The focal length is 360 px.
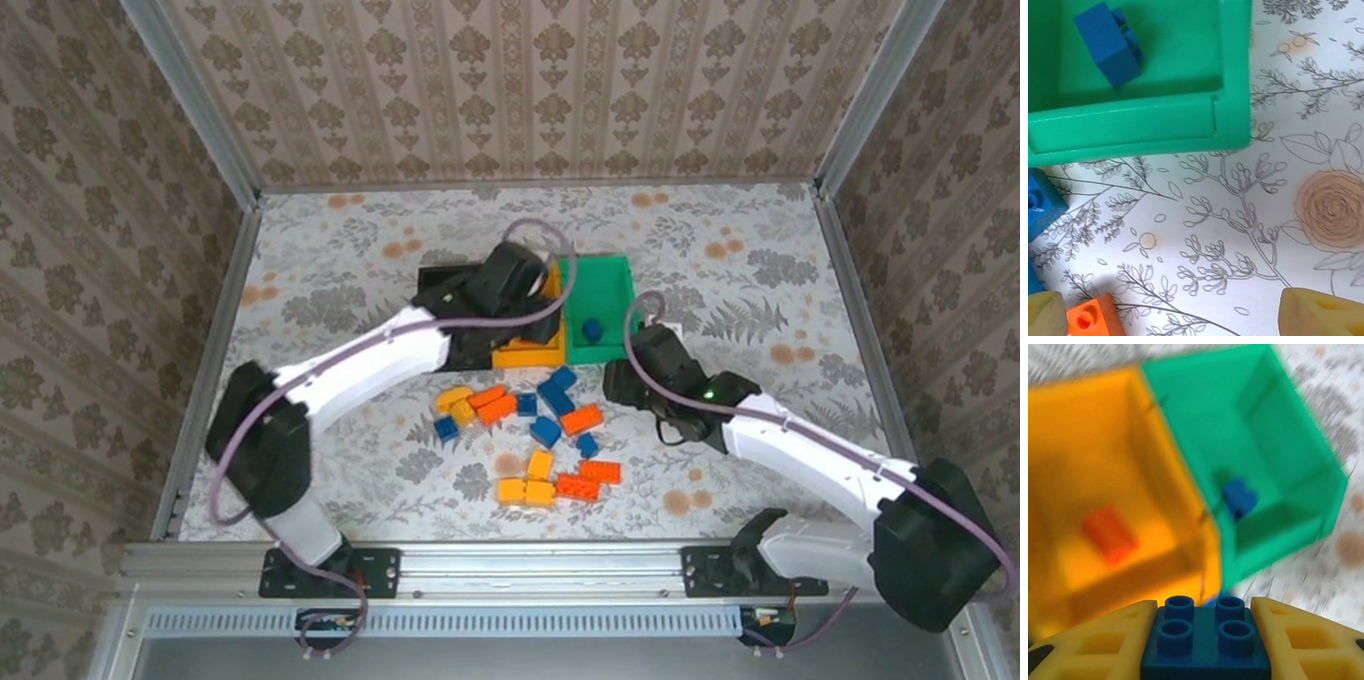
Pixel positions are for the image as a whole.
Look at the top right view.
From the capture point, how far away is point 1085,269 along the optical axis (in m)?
0.190

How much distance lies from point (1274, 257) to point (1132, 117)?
3.80 inches

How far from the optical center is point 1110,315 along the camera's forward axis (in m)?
0.173

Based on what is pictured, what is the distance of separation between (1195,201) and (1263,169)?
39 millimetres

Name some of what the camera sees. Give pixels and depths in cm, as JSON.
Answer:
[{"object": "single blue brick", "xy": [1109, 44], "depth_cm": 17.7}]

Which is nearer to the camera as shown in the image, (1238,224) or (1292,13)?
(1238,224)

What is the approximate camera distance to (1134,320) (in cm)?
18.2

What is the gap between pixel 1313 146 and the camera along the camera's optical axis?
187mm

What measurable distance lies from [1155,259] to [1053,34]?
145 mm

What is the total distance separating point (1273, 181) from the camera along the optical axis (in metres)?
0.186

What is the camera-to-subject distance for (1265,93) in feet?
0.646

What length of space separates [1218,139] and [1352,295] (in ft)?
0.316

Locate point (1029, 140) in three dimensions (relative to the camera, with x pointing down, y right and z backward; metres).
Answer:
(-0.013, -0.080, -0.165)

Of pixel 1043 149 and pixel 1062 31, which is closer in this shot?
pixel 1043 149

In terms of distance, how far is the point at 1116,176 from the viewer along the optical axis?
19.9cm

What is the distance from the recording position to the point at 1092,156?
170mm

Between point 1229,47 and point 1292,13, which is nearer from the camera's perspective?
point 1229,47

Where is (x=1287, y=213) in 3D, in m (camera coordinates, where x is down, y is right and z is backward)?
(0.023, 0.046, -0.182)
